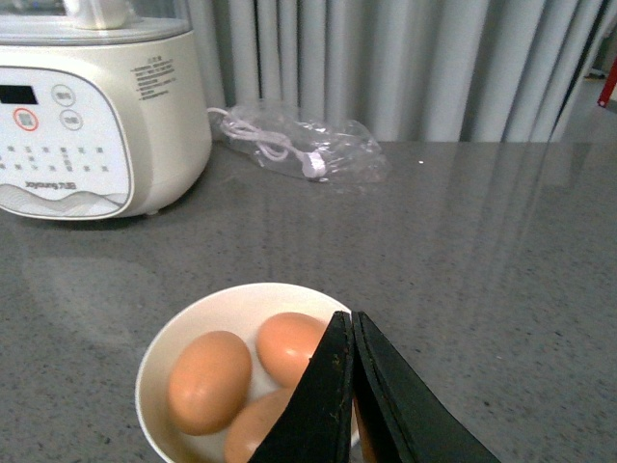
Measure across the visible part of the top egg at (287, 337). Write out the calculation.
Actual size ≈ 3.5 cm
Endpoints: (269, 374), (300, 314)
Size in pixels = sqrt((300 - 269)^2 + (374 - 314)^2) = 68 px
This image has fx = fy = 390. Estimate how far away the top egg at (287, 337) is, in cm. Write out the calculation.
Distance from the camera = focal length * actual size / size in pixels = 390 * 3.5 / 68 = 20.1 cm
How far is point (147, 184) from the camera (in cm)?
34.5
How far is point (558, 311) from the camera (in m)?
0.28
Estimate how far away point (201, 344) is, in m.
0.20
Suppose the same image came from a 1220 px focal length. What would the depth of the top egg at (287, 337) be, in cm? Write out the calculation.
Distance from the camera = focal length * actual size / size in pixels = 1220 * 3.5 / 68 = 62.8 cm
